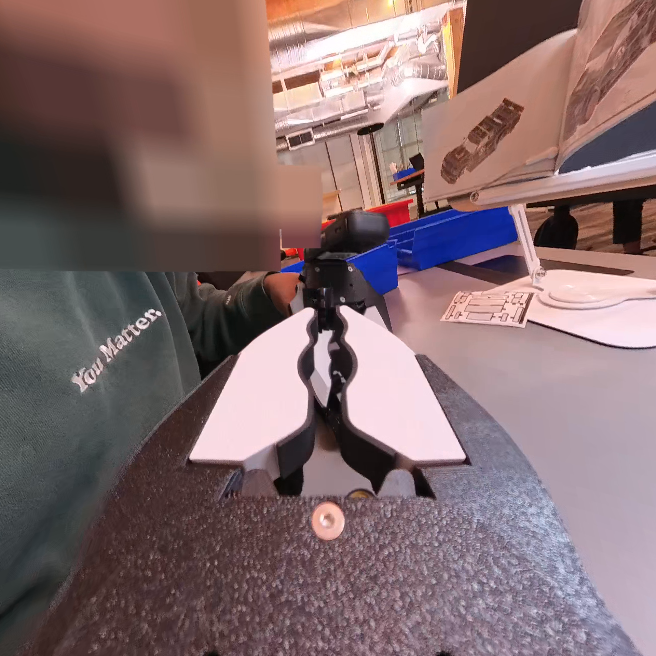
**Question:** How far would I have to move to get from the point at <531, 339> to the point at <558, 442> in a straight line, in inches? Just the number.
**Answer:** 6

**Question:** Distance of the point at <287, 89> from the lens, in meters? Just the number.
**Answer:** 4.77

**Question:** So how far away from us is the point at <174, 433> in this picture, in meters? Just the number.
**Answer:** 0.07

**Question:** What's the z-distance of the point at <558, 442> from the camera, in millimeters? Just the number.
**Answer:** 196

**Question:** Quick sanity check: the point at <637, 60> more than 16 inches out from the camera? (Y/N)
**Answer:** N

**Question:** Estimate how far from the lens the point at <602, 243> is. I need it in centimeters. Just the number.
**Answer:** 218

